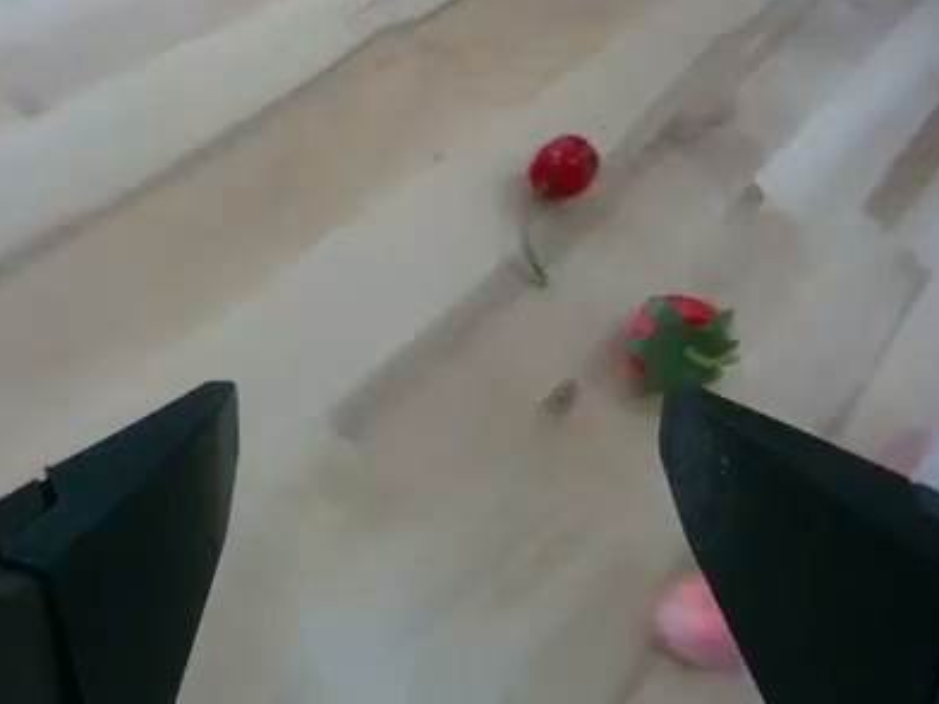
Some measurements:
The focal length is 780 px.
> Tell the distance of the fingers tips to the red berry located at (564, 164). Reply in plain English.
Distance from the fingertips to the red berry located at (564, 164): 19.2 cm.
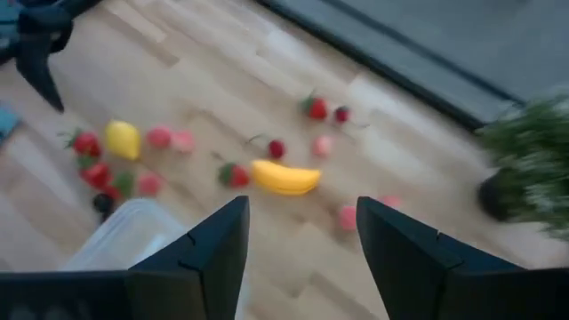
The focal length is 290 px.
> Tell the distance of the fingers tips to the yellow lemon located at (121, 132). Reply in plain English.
Distance from the fingertips to the yellow lemon located at (121, 132): 35.8 cm.
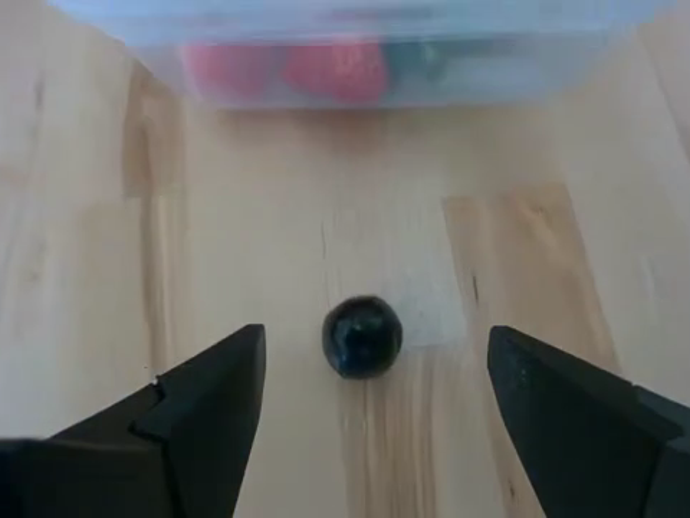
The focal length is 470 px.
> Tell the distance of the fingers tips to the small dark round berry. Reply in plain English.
Distance from the fingertips to the small dark round berry: 2.3 cm.
